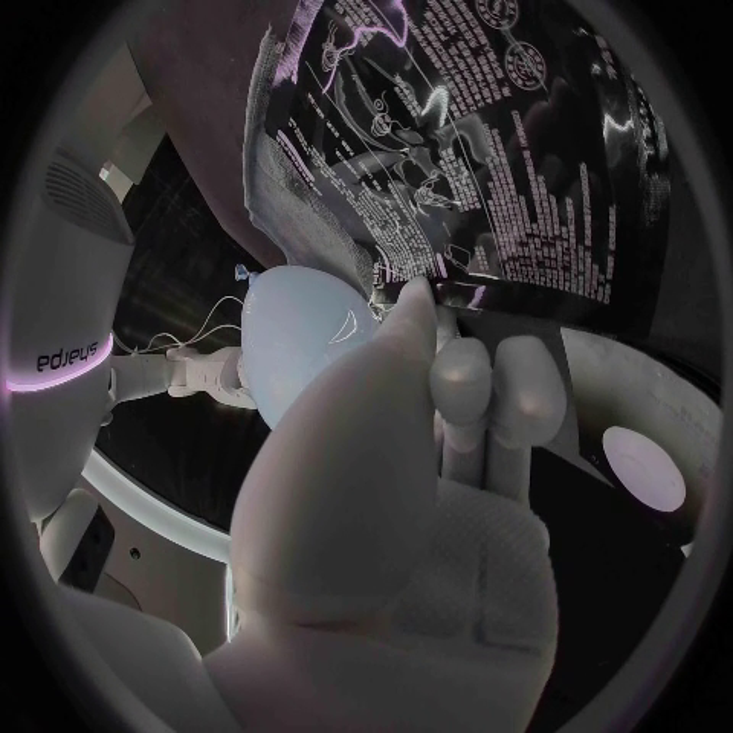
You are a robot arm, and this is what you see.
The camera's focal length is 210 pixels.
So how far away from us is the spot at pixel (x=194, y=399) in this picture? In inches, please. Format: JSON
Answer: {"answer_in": 38.9}
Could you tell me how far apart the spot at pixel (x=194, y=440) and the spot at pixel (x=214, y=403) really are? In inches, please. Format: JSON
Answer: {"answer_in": 10.5}
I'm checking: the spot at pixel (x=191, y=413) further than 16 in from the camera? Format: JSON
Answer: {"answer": true}
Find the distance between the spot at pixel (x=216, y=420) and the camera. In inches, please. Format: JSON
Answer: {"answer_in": 42.8}
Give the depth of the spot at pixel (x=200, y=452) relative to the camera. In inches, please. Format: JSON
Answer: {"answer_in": 41.7}
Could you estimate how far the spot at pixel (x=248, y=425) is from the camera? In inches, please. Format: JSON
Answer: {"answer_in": 47.4}
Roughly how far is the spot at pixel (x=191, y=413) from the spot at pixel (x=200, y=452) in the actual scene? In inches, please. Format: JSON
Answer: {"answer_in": 9.2}
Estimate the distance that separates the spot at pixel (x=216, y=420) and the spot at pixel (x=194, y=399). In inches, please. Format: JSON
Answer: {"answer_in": 6.9}
